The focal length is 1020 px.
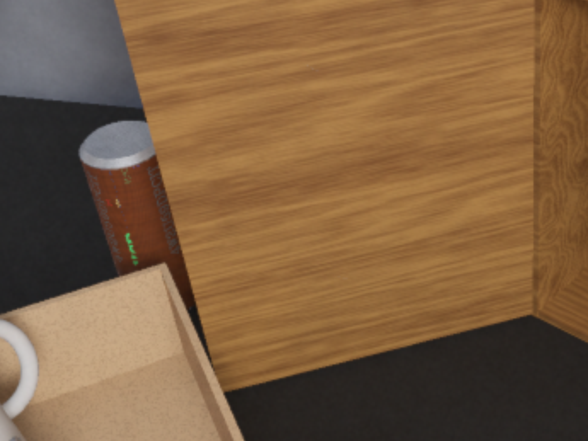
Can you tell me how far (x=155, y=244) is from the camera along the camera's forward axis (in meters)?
0.693

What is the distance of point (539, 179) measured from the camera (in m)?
0.612

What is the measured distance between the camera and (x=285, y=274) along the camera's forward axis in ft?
2.035

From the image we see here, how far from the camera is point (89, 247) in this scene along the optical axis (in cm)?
81.6

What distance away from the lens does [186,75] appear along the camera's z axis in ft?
1.757

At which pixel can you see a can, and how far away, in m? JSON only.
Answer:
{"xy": [133, 201], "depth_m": 0.671}

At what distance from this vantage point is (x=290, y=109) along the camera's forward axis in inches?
21.93

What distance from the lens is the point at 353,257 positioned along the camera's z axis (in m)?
0.623
